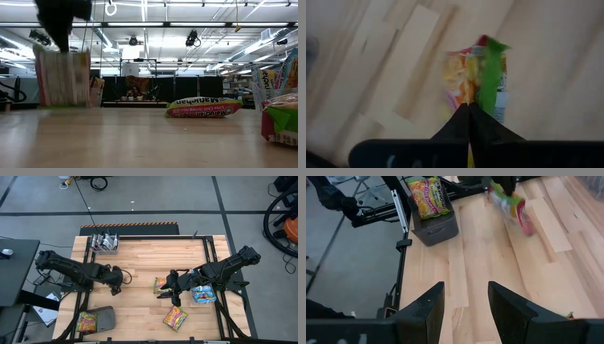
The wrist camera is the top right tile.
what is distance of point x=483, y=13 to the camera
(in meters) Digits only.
0.227
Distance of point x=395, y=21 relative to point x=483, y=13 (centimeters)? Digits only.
13.6
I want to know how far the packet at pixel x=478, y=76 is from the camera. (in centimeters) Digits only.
11.8
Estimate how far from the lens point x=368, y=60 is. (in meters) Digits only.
0.239
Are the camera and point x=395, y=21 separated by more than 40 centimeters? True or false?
False.
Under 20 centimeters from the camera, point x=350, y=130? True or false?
False.
